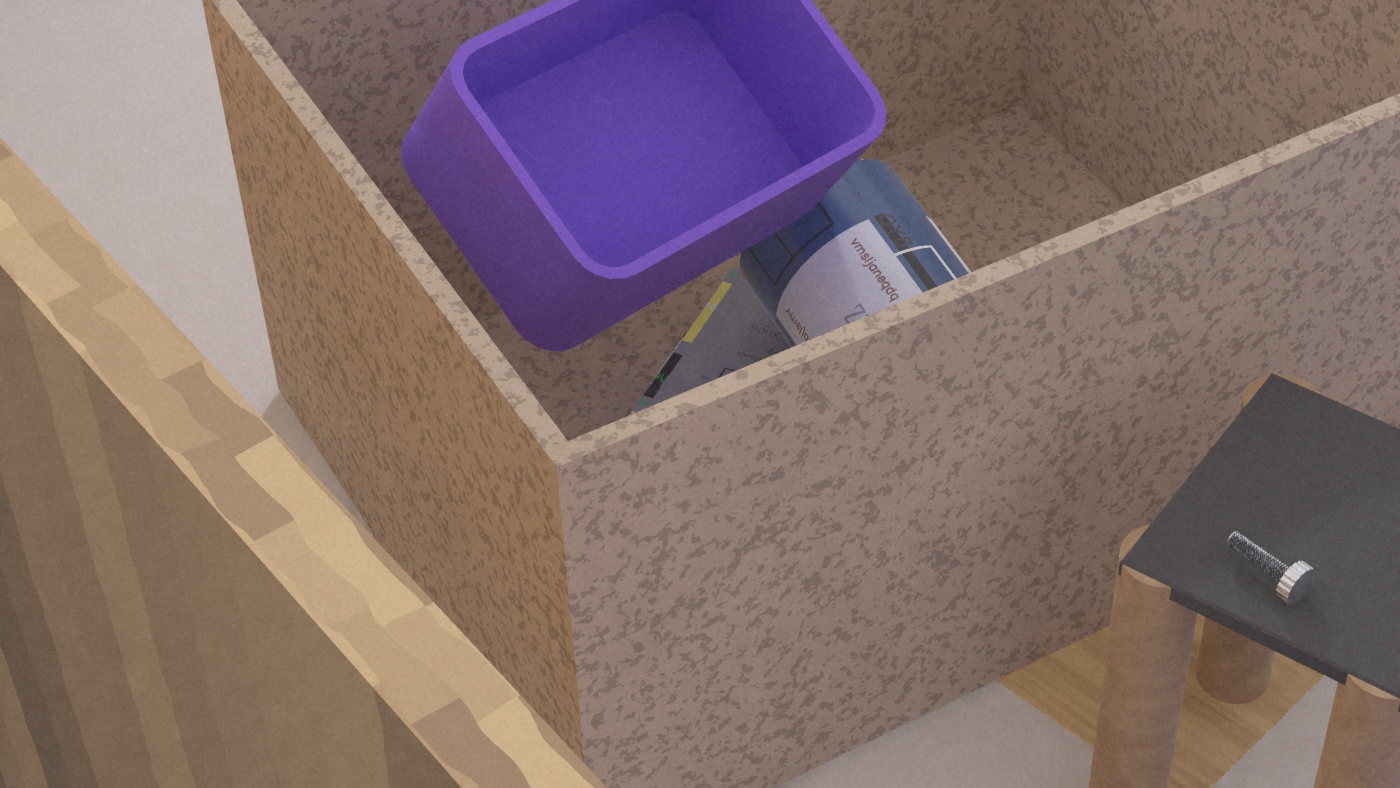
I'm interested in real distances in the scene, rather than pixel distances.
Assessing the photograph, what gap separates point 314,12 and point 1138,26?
0.371 m

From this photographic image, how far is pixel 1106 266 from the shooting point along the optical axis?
0.896 meters

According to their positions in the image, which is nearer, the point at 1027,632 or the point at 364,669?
the point at 364,669

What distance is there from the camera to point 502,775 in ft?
1.510

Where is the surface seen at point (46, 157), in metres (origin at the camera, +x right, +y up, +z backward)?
(-0.321, 0.116, -1.278)

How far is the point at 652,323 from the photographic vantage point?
3.860ft

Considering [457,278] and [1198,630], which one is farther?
[457,278]

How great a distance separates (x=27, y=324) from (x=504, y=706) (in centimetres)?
16.2

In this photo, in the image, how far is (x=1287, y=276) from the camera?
0.957 m

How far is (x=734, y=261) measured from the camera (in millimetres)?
1205

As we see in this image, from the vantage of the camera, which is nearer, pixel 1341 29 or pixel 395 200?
pixel 1341 29

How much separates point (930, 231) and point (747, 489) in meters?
0.228

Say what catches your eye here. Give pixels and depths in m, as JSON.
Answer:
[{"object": "bin", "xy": [633, 148], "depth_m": 1.032}]

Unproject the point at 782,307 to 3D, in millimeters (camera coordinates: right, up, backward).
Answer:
(34, 35, -1066)

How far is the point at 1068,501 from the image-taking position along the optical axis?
97.6 cm

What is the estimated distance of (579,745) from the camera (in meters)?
0.918

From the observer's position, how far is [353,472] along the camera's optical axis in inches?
42.62

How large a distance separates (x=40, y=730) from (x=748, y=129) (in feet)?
1.322
